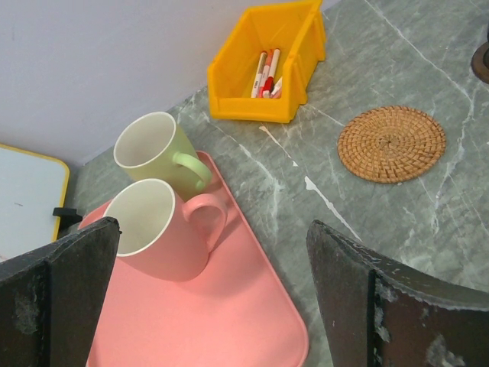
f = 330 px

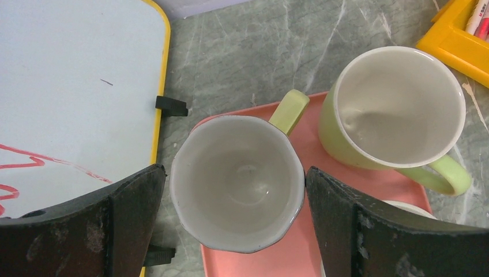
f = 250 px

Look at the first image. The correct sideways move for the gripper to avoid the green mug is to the right.
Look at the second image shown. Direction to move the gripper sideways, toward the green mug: right.
